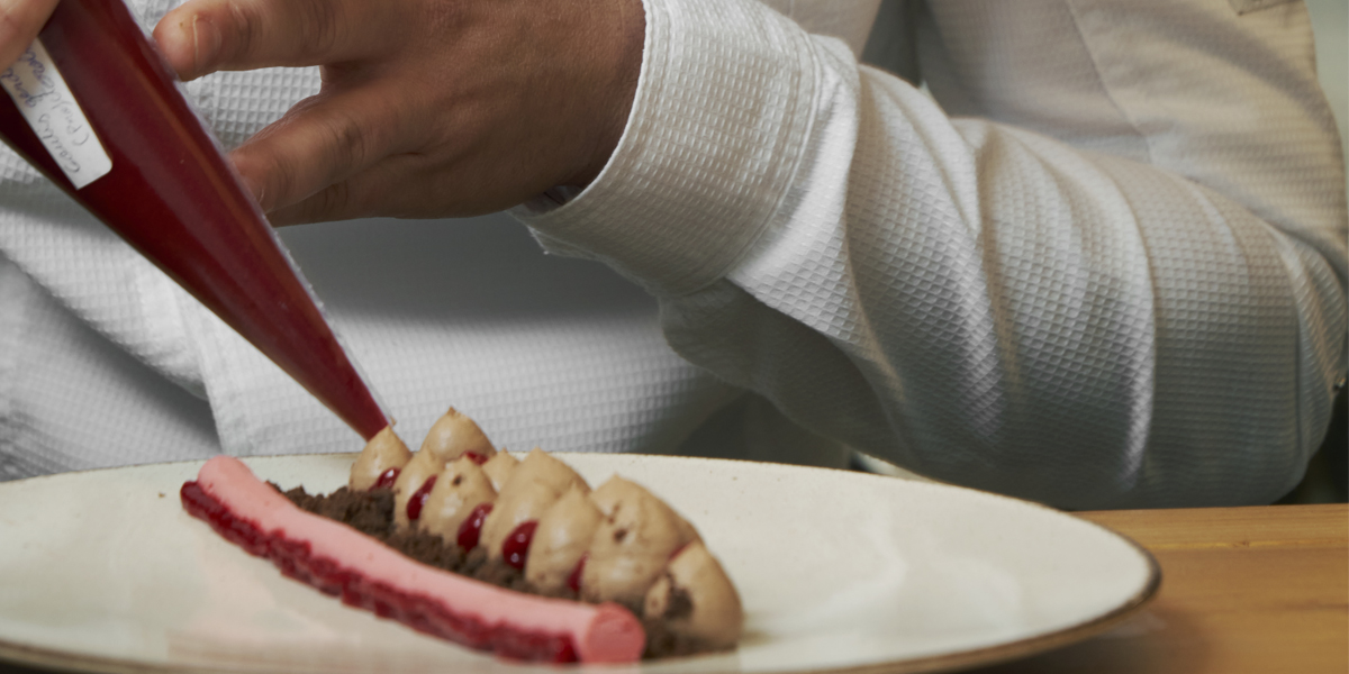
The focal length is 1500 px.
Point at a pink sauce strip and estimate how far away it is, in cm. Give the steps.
Position in the image: (404, 577)
Endpoints: (181, 492), (634, 658)
Size in the image = √((634 - 181)² + (658 - 492)²) = 482 px
Actual size ≈ 11.3 cm
Distance from the camera = focal length × actual size / size in the image = 1500 × 11.3 / 482 = 35.2 cm
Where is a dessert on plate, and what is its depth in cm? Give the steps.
Position in the image: (488, 550)
Endpoints: (184, 485), (740, 602)
Size in the image = √((740 - 184)² + (602 - 485)²) = 568 px
Actual size ≈ 13.4 cm
Distance from the camera = focal length × actual size / size in the image = 1500 × 13.4 / 568 = 35.4 cm
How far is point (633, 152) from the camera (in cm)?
53.6
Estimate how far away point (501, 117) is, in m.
0.490
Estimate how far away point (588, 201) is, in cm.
53.7
